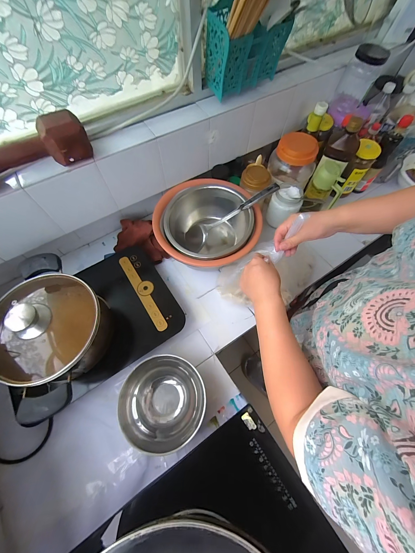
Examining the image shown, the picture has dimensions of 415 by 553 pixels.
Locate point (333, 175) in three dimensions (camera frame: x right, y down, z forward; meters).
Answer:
(0.358, -0.286, 0.607)

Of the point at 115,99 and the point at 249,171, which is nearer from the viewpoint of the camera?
the point at 115,99

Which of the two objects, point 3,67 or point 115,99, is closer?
point 3,67

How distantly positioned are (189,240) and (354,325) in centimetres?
48.3

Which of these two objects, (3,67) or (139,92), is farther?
(139,92)

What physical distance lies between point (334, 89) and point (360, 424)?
0.93 meters

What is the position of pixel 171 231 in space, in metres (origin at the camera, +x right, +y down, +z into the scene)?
(-0.099, -0.124, 0.589)

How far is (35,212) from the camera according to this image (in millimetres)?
475

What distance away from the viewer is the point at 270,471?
0.39 m

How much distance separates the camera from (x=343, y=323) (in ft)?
0.86

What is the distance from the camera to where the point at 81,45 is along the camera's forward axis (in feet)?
1.29

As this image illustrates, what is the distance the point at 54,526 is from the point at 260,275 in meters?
0.60

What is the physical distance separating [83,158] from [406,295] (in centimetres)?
57.7

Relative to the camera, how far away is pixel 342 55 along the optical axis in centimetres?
69.6

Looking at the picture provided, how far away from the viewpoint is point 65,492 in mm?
426

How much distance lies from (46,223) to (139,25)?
452 millimetres

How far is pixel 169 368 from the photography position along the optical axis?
1.580ft

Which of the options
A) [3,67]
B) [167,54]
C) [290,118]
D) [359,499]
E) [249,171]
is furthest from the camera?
[290,118]

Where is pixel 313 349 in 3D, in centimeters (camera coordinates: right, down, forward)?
(17.9, 12.4, 36.3)

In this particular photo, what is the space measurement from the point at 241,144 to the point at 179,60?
0.821 ft

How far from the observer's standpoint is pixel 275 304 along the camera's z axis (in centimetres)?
36.8

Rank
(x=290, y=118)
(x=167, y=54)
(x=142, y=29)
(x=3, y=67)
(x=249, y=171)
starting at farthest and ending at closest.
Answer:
(x=290, y=118) → (x=249, y=171) → (x=167, y=54) → (x=142, y=29) → (x=3, y=67)

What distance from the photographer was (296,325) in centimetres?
56.3
